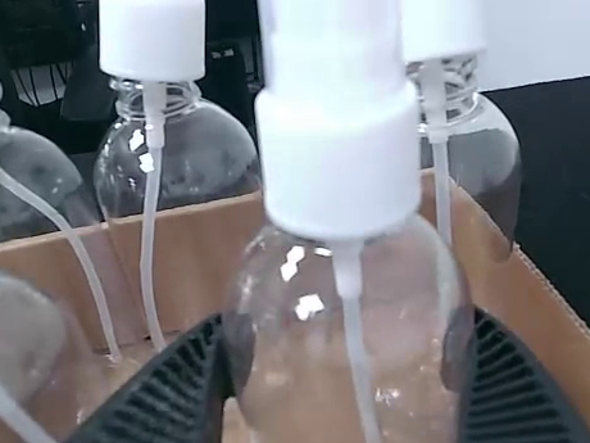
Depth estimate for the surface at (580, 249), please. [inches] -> 8.6 inches
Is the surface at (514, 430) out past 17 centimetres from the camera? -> no
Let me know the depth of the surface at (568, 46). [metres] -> 0.691 metres
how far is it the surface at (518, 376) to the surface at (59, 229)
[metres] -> 0.124 metres
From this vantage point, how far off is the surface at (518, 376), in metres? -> 0.097 metres
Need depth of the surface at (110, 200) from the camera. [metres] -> 0.155 metres
